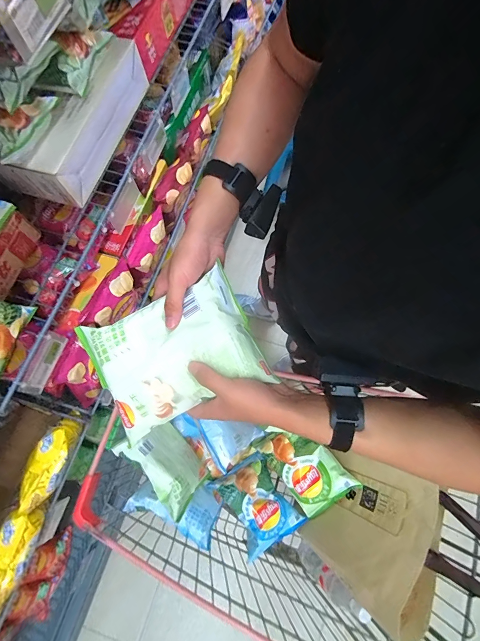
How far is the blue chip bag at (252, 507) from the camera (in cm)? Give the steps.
Endpoints: (229, 472), (279, 543)
Real span ~ 20.1 cm
Span in pixels = sqrt((279 - 229)**2 + (543 - 472)**2) = 87 px
Focal length ~ 330 px
Depth = focal length * real span / span in pixels = 330 * 20.1 / 87 = 76.2 cm
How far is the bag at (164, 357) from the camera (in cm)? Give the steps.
Endpoints: (102, 387), (246, 321)
Real span ~ 19.8 cm
Span in pixels = sqrt((246 - 102)**2 + (387 - 321)**2) = 158 px
Depth = focal length * real span / span in pixels = 330 * 19.8 / 158 = 41.4 cm
